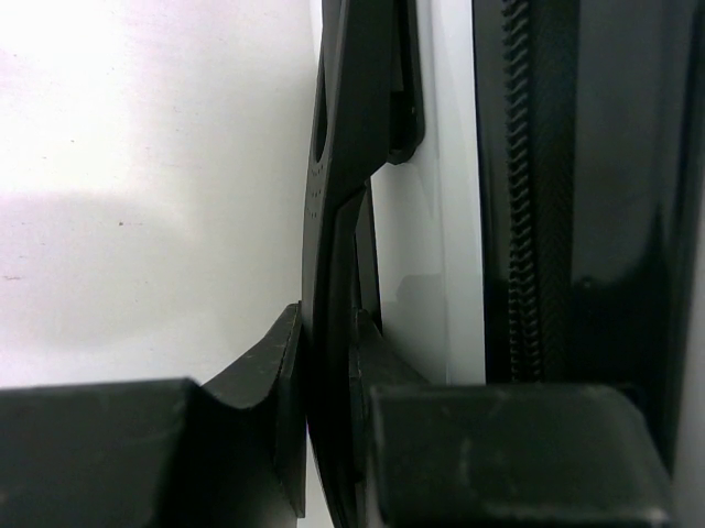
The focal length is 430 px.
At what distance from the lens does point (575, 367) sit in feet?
0.257

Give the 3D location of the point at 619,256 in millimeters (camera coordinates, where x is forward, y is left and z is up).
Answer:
(72, -44, 1)

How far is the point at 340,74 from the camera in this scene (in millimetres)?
89

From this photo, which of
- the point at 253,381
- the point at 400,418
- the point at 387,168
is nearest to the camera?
the point at 400,418

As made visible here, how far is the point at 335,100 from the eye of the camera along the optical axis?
3.56 inches

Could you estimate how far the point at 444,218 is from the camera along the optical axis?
9.6cm

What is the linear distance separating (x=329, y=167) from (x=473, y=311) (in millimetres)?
44

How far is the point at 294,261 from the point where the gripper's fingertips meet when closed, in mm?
40

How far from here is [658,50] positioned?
64 millimetres

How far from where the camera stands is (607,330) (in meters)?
0.075

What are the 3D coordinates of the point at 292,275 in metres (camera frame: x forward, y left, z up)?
(0.179, 0.027, -0.005)

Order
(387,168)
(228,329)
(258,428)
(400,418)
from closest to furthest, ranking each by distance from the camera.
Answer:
(400,418) < (258,428) < (387,168) < (228,329)

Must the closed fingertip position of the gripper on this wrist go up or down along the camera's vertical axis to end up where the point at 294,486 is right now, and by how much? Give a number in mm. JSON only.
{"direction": "down", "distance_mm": 33}

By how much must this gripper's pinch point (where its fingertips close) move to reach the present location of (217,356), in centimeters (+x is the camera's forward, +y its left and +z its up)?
(2.3, 4.9, -1.8)

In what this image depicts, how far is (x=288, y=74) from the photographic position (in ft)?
0.547

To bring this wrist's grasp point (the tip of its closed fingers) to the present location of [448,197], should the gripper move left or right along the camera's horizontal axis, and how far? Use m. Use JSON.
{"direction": "right", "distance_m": 0.027}

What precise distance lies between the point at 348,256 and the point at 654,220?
2.39 inches

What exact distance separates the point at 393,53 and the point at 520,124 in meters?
0.038

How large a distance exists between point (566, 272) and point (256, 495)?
6.3 centimetres

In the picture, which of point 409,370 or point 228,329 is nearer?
point 409,370

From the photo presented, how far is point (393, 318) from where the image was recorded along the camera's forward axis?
128 mm

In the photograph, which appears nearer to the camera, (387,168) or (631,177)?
(631,177)

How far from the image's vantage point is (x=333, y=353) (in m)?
0.107

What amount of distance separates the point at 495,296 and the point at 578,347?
0.69 inches

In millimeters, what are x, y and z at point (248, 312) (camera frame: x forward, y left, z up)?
(175, 44, -20)

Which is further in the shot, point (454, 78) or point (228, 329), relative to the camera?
point (228, 329)

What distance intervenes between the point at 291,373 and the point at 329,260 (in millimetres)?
27
